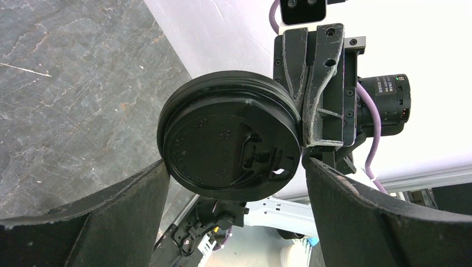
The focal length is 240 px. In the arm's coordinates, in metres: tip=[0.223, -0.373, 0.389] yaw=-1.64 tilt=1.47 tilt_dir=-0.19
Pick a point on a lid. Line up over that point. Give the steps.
Lid: pixel (231, 139)
Where the gripper would land: (236, 164)
Gap right in the image ≈ -0.023 m
Gap up in the image ≈ 0.001 m
Image right, in the arm's axes = (cos(yaw), sin(yaw)) = (cos(-1.64), sin(-1.64)) = (-0.069, -0.998)
Image up, in the arm's axes = (-sin(yaw), cos(yaw)) = (0.998, -0.069)
Move = gap right × image right + gap up × image up = -0.023 × (-0.069, -0.998) + 0.001 × (0.998, -0.069) = (0.003, 0.023) m
Target = tip + move = (0.223, -0.373) + (0.003, 0.023) = (0.226, -0.350) m
Length of the move = √(0.003² + 0.023²) = 0.023 m
Lined up before moving (within 0.02 m)? 0.023 ≥ 0.02, so no
